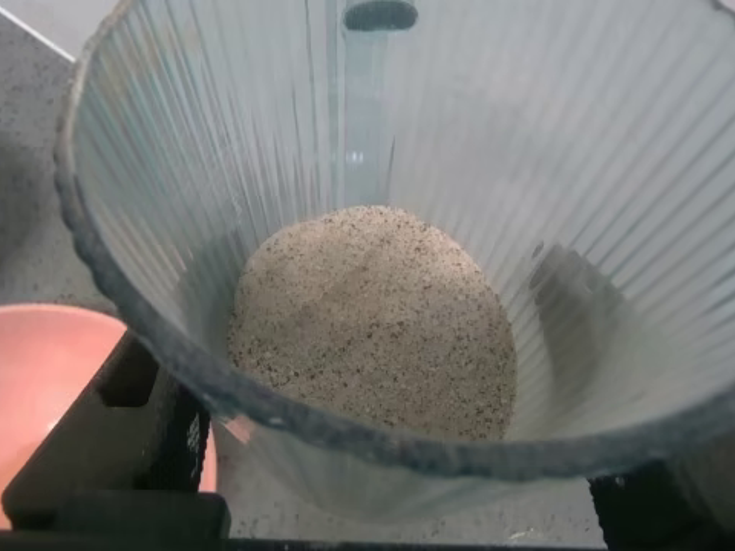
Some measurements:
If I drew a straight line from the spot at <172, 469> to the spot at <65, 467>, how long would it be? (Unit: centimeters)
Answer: 1.6 centimeters
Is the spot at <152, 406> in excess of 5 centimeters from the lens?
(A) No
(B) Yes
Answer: B
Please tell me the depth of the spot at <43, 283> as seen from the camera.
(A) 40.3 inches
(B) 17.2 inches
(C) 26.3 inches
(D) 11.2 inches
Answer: D
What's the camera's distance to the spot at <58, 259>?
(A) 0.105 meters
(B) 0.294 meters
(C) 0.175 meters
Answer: B
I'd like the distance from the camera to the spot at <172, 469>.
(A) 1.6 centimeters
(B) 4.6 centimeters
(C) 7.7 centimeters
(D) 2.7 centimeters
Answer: C
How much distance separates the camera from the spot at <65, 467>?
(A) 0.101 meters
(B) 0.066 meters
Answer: B
